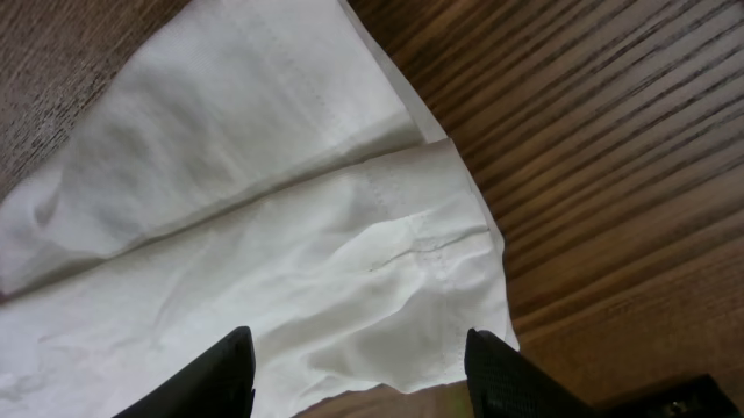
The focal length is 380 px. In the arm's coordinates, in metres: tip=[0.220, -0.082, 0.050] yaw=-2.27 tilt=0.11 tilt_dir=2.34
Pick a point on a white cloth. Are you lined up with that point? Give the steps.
White cloth: pixel (344, 261)
Where the gripper would land: (371, 224)
Error right in the picture: about -0.010 m
Error up in the picture: about -0.019 m
Picture right, in the arm's axes = (cos(yaw), sin(yaw)) = (cos(-2.27), sin(-2.27)) = (-0.644, -0.765)
Picture up, in the arm's axes = (-sin(yaw), cos(yaw)) = (0.765, -0.644)
Move = error right * picture right + error up * picture up = -0.010 * (-0.644, -0.765) + (-0.019) * (0.765, -0.644) = (-0.008, 0.020) m
Goal = tip + move = (0.220, -0.082) + (-0.008, 0.020) = (0.212, -0.062) m
Distance to move = sqrt((-0.008)^2 + 0.020^2) = 0.022 m
Lined up (within 0.02 m)? 0.022 >= 0.02, so no
